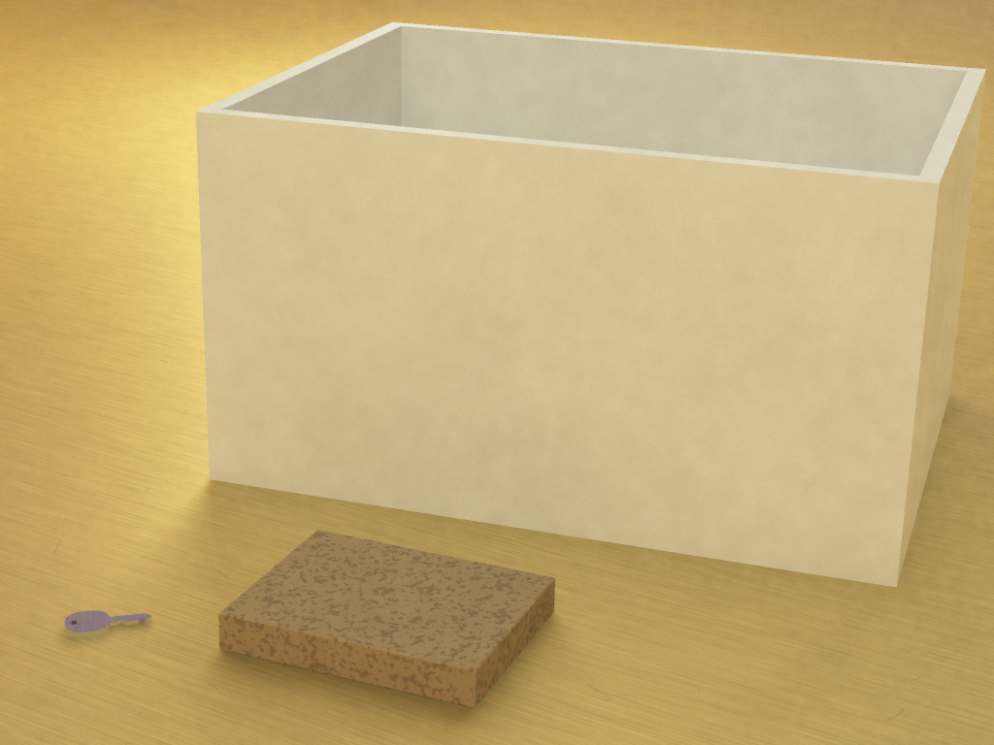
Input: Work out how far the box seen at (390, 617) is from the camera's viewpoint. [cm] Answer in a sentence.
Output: That's 90.6 cm.
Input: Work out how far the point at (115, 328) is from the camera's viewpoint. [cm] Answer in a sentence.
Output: That's 135.0 cm.
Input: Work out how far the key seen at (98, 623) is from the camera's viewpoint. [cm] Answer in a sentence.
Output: That's 93.1 cm.
